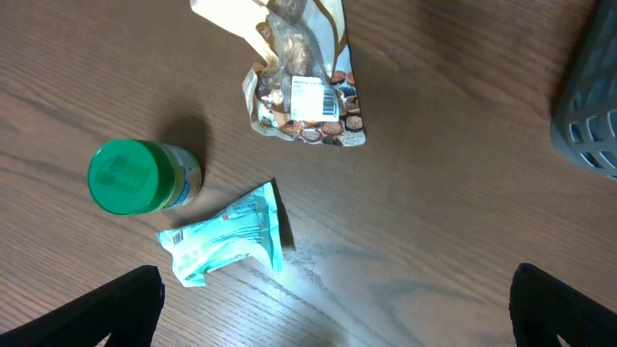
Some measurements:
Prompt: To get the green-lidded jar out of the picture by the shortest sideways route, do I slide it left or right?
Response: Left.

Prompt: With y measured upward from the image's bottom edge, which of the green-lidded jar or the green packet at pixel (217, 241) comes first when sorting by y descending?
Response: The green-lidded jar.

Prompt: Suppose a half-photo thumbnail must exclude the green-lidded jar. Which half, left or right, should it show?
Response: Right.

